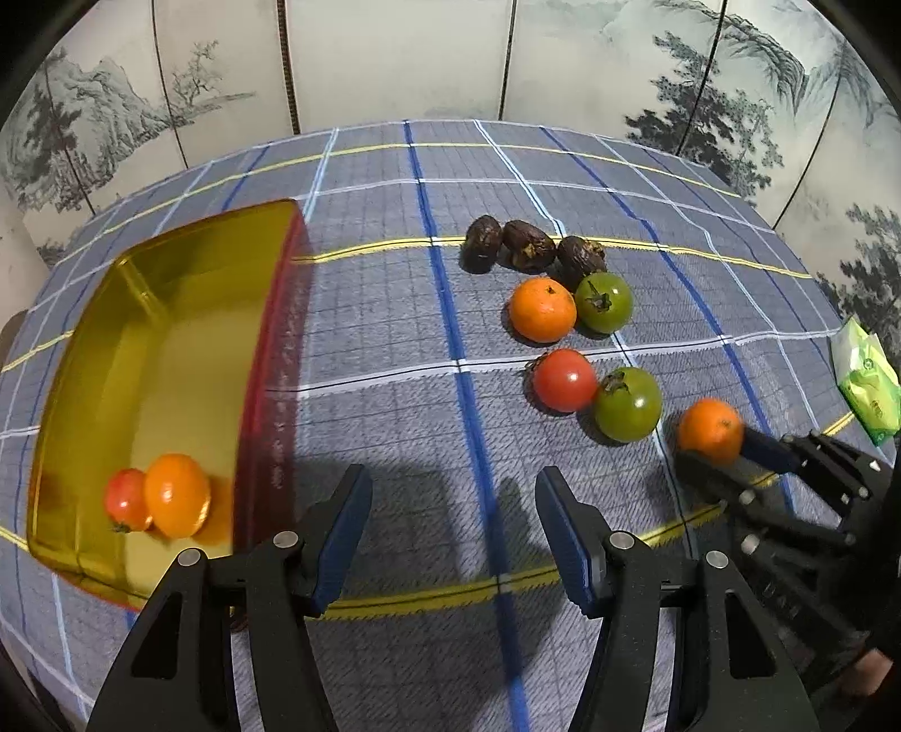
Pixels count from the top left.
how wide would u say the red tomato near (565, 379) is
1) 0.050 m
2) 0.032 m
2
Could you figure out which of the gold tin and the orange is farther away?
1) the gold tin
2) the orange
1
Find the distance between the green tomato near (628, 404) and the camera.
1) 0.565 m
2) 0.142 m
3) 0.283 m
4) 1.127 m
2
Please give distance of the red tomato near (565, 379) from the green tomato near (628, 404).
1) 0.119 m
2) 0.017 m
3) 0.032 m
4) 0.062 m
3
